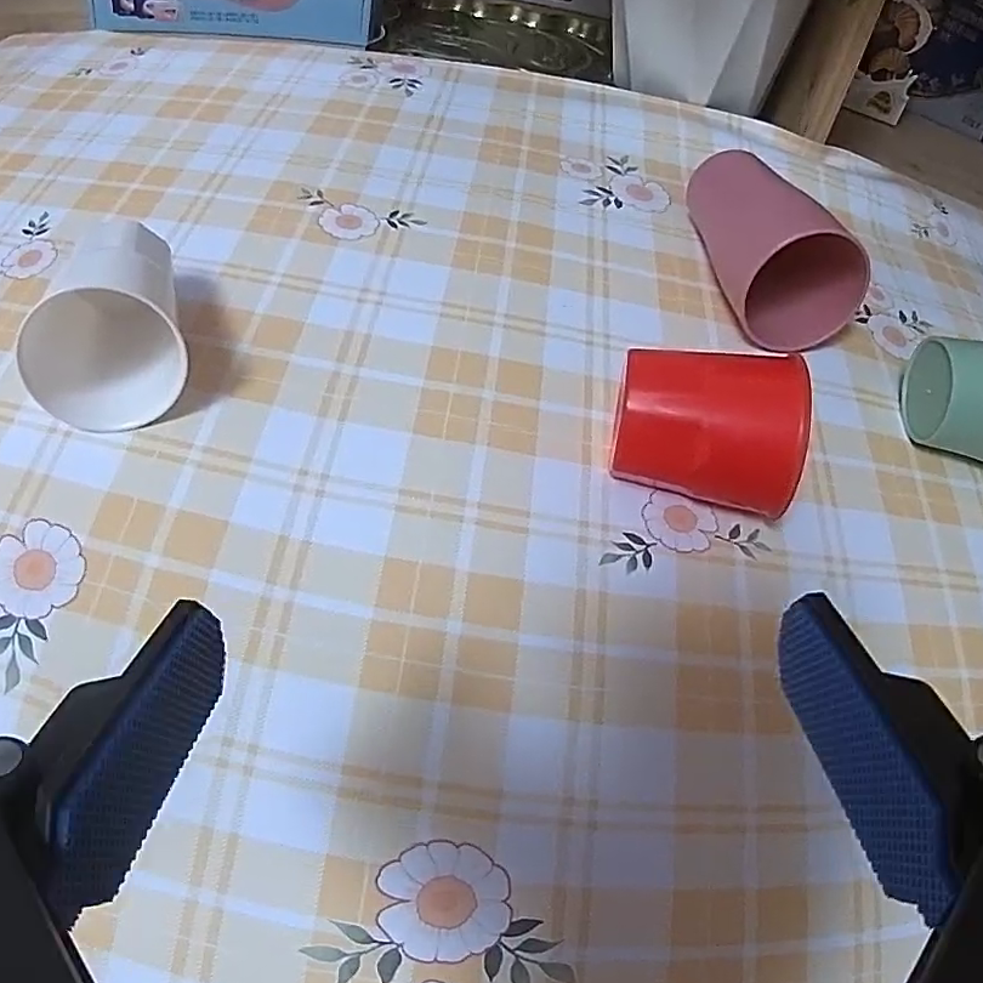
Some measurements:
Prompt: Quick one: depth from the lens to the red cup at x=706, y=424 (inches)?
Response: Approx. 9.9 in

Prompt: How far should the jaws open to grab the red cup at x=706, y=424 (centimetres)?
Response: Approx. 6.9 cm

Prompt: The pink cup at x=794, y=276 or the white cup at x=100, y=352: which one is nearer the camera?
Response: The white cup

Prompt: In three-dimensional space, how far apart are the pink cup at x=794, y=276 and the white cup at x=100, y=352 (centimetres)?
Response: Approx. 33.6 cm

